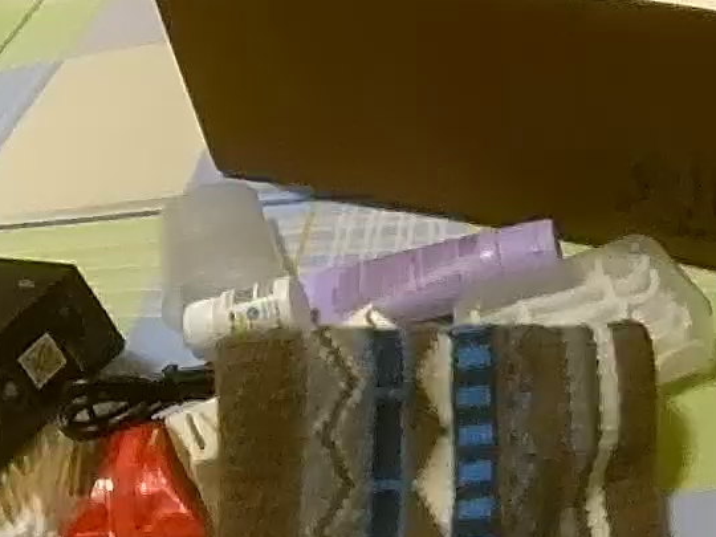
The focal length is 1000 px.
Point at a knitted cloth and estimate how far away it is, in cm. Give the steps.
Location: (401, 475)
Edges: (221, 485), (654, 459)
Size in pixels = √((654 − 221)² + (485 − 459)²) = 434 px
Actual size ≈ 13.6 cm
Depth = focal length × actual size / size in pixels = 1000 × 13.6 / 434 = 31.3 cm
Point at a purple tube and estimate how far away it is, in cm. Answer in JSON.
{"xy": [415, 284], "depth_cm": 39.2}
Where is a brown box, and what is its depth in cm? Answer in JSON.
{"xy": [687, 25], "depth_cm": 30.5}
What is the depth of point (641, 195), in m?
0.374
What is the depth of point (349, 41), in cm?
38.4
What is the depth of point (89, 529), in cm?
33.3
